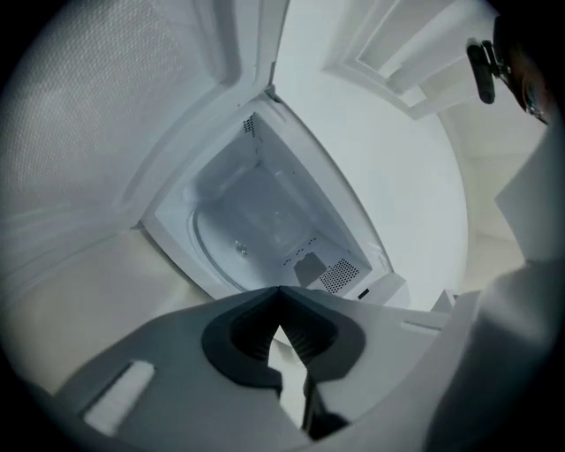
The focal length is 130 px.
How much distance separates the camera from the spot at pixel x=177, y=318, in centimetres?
5.3 centimetres.
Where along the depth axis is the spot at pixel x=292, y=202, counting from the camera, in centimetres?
38.5 centimetres.
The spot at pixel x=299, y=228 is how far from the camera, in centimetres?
39.5 centimetres.
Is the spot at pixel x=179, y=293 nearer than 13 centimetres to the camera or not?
No.
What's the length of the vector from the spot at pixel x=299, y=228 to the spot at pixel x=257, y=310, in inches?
12.9 inches.
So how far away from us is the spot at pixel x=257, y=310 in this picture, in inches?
3.1 inches.
